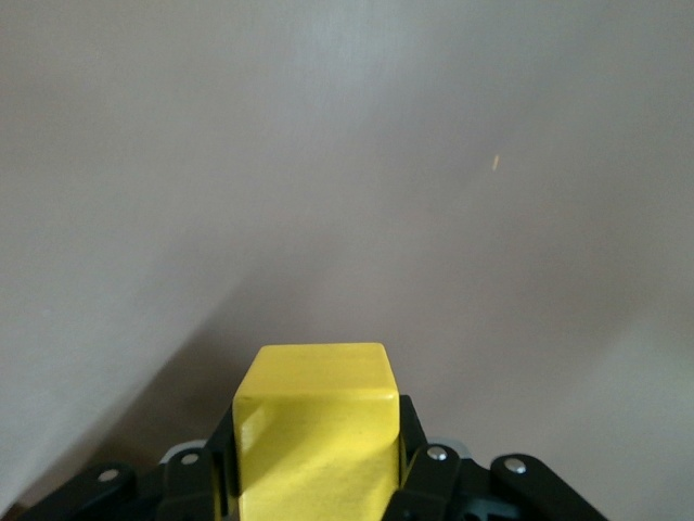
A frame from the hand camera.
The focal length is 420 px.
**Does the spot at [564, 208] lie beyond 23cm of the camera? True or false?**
true

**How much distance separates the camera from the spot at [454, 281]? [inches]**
around 15.5in

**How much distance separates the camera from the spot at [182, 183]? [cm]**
around 33.8cm

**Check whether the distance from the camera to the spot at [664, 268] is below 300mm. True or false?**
false

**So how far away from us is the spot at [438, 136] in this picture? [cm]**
around 36.1cm

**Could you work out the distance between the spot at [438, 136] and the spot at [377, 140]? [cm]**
around 5.4cm

